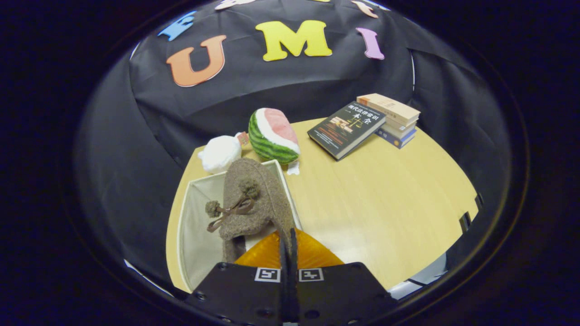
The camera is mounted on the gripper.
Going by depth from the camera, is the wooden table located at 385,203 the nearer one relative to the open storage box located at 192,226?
no
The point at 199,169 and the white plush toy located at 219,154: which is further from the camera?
the point at 199,169
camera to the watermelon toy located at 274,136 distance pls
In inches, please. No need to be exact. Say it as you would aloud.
sixteen inches
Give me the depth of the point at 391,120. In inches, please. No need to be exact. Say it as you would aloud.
seventeen inches
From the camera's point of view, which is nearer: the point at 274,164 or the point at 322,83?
the point at 274,164
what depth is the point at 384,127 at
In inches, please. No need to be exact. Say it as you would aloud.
nineteen inches
